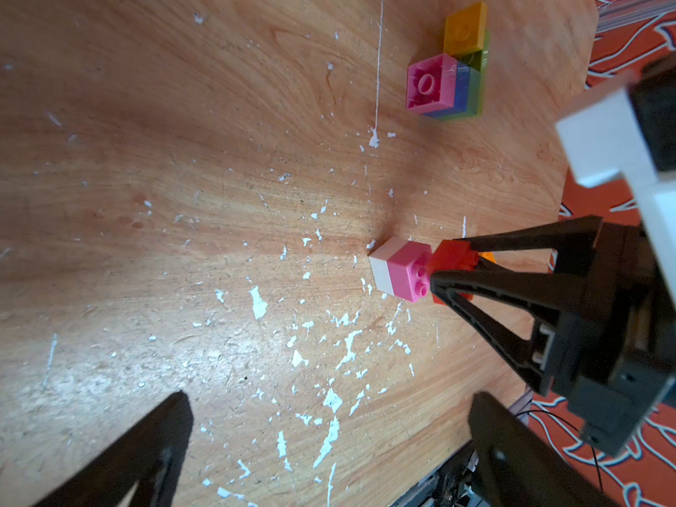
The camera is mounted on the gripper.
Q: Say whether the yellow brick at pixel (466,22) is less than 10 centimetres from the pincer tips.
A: No
